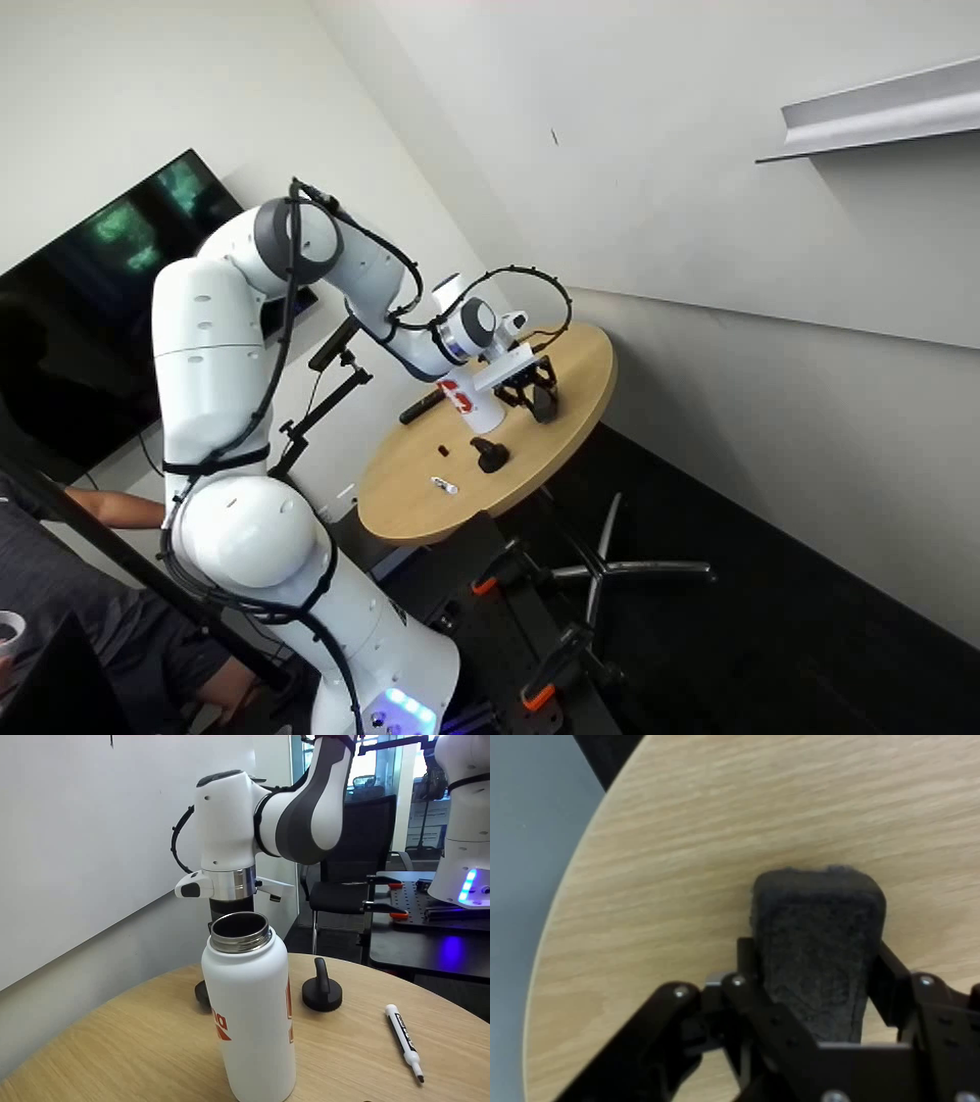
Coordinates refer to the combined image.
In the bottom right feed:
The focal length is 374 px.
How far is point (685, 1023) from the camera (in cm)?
10.9
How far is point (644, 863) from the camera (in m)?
0.165
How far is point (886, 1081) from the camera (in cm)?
8.5
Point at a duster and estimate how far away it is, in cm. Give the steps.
Pixel: (818, 949)
Edges: (755, 947), (876, 957)
Size in the image = √((876 − 755)² + (957 − 947)²) = 121 px
Real size ≈ 4.7 cm
Distance from the camera = focal length × real size / size in the image = 374 × 4.7 / 121 = 14.5 cm
